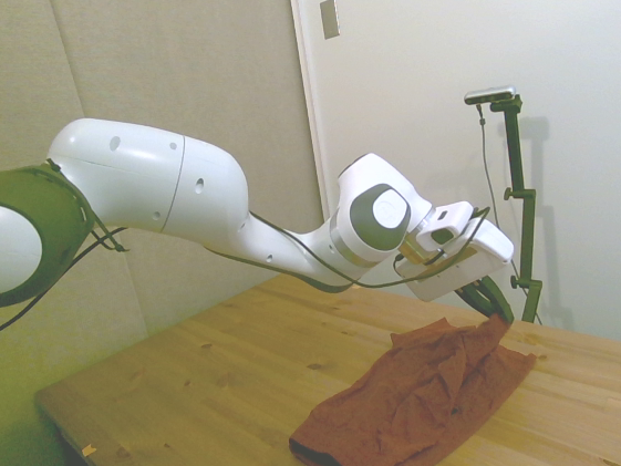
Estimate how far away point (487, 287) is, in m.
0.662
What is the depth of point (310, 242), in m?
0.630
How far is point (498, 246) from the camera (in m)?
0.595
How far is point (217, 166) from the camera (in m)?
0.455
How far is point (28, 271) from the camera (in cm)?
33.8
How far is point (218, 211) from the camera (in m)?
0.457
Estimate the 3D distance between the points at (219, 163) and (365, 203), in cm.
19.0
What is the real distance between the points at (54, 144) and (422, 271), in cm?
51.2
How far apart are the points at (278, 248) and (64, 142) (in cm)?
27.7
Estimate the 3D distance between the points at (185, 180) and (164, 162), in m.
0.026
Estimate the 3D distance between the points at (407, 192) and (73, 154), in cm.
41.0
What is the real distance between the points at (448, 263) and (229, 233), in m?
0.336
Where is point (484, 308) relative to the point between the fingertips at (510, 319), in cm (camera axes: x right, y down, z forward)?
-4.2, -1.8, -0.1
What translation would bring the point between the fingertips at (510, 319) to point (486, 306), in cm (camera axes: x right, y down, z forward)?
-4.0, -2.2, -0.7
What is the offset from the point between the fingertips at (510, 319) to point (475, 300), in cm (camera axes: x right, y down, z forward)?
-5.6, -3.0, -0.2
